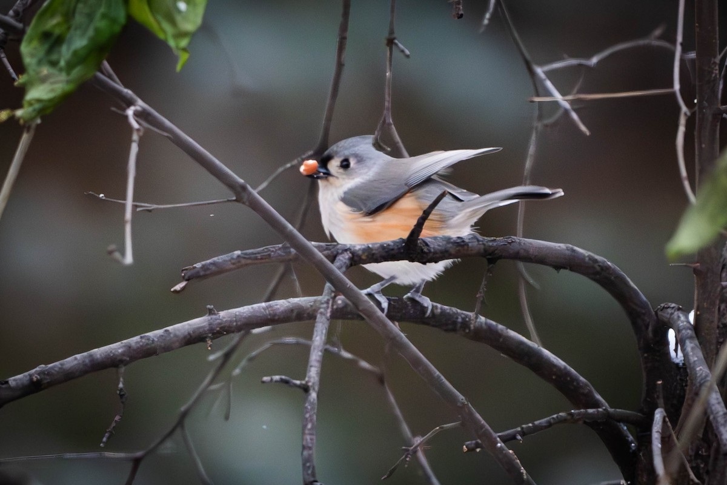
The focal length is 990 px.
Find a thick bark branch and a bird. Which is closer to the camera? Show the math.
Thick bark branch: at (491, 252), depth ~ 49.8 cm
Bird: at (400, 203), depth ~ 60.9 cm
Compare the depths: 49.8 < 60.9
Closer to the camera: thick bark branch
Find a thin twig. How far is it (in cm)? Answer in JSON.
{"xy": [566, 419], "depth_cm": 49.3}
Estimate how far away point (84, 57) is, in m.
0.391
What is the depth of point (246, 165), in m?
0.709
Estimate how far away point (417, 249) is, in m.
0.483
